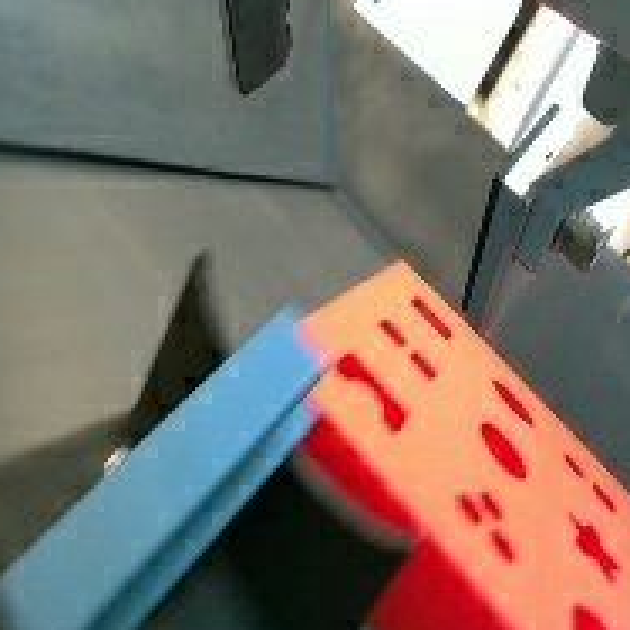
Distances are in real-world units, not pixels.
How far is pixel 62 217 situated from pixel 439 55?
1.73m

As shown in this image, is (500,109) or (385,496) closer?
(385,496)

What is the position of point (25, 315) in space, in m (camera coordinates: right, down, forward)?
(-0.135, 0.000, 0.251)

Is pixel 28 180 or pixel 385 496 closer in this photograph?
pixel 385 496

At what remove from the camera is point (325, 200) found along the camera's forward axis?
0.60 metres

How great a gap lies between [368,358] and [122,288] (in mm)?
143

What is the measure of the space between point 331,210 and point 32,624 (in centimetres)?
48.1

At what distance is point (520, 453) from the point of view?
33.4 centimetres

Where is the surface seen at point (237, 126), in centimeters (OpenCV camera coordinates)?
(-7.3, -13.4, 49.1)

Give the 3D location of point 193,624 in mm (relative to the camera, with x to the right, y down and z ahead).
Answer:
(-43, 84, 196)

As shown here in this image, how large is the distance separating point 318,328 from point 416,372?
7.1cm

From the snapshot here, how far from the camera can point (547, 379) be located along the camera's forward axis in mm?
543

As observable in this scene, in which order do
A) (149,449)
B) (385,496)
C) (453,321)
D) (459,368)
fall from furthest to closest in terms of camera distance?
(453,321) → (459,368) → (385,496) → (149,449)

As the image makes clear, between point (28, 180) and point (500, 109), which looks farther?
point (500, 109)

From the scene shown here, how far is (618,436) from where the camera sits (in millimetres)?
515

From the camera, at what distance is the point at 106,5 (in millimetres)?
376

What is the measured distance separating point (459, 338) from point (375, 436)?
17.4 cm

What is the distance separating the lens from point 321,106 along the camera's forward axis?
62.2cm

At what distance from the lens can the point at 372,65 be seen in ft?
2.08

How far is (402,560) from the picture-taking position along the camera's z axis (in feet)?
0.59

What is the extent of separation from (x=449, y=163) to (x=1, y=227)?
0.46 meters

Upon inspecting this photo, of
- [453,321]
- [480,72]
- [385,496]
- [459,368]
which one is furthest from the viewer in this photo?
[480,72]

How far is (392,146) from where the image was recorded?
62.0 centimetres
